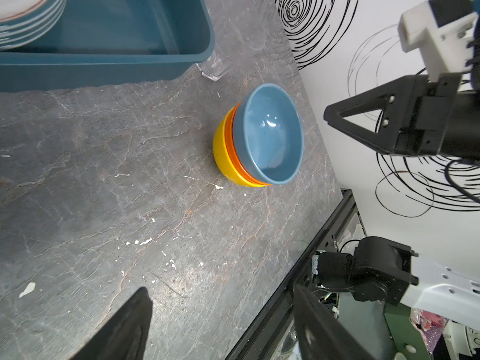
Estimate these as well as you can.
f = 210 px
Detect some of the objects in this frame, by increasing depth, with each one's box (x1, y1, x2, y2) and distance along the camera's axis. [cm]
- orange bowl: [225, 102, 271, 186], 25.0 cm
- yellow bowl: [213, 115, 264, 188], 27.2 cm
- blue bowl: [232, 84, 303, 184], 28.9 cm

